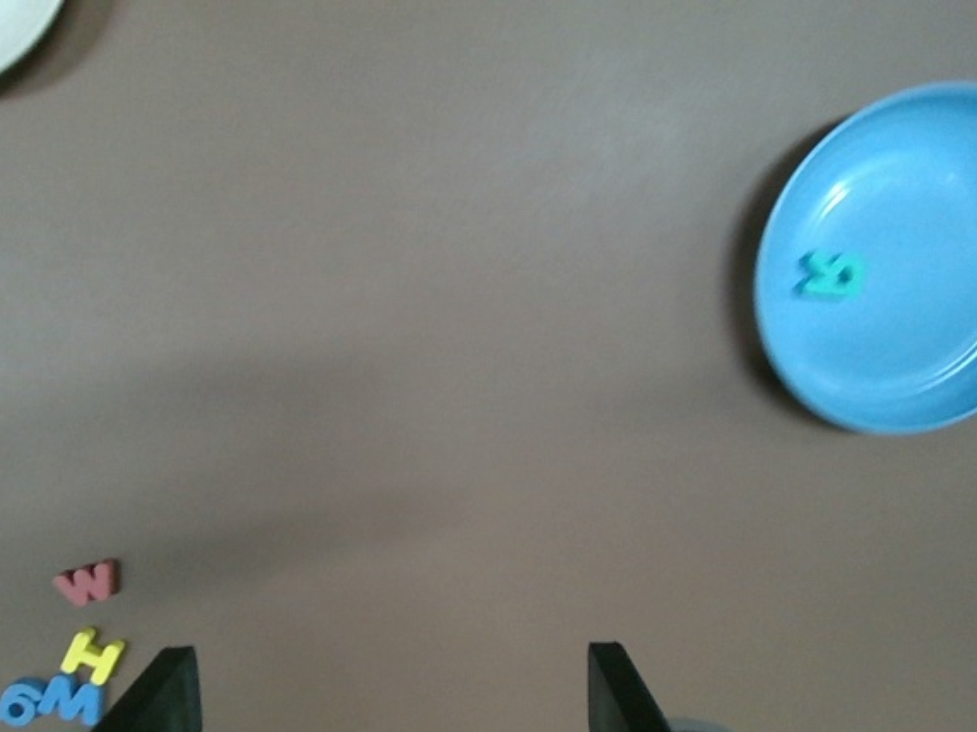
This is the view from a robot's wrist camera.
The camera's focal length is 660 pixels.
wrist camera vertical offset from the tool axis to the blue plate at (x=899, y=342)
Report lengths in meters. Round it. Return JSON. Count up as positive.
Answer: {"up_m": 0.07}
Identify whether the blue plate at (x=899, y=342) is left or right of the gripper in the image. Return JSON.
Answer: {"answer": "right"}
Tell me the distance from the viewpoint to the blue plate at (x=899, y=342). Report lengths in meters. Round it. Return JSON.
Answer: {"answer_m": 0.41}
